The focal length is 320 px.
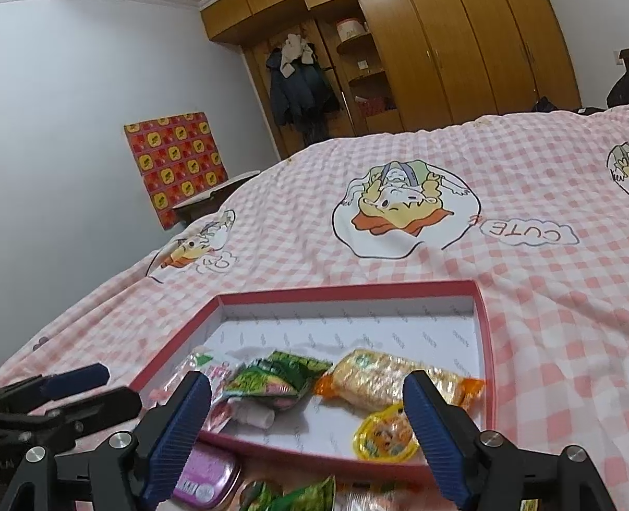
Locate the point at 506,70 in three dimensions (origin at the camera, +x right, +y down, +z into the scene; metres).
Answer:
(1.473, -1.484, 1.861)

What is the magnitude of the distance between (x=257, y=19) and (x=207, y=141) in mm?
1355

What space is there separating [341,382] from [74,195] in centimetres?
186.2

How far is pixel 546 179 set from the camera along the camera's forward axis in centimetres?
46.6

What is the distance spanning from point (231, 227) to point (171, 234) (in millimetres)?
1499

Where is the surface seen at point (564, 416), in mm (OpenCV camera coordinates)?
(144, 86, 124)

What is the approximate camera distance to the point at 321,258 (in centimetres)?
46.2

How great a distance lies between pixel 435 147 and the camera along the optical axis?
0.658m

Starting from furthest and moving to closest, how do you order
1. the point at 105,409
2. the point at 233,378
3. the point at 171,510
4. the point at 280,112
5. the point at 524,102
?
the point at 280,112 → the point at 524,102 → the point at 233,378 → the point at 171,510 → the point at 105,409

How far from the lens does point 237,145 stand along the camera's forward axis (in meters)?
2.819

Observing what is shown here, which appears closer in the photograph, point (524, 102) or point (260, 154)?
point (524, 102)

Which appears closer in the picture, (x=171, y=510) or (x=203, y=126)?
(x=171, y=510)

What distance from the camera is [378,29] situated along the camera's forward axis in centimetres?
207.3

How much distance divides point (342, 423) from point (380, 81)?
3.104 m

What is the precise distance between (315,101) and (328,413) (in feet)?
9.951

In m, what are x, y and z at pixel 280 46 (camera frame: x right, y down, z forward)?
(-0.335, -2.213, 2.859)

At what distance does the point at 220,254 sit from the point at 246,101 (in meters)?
2.916

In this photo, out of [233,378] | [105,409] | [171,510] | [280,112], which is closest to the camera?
[105,409]

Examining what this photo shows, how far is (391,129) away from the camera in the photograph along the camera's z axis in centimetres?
259.1

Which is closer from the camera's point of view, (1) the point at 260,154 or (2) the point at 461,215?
(2) the point at 461,215

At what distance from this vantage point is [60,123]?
1.301 metres

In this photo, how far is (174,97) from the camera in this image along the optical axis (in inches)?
84.96

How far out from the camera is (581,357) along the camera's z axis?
0.163 m
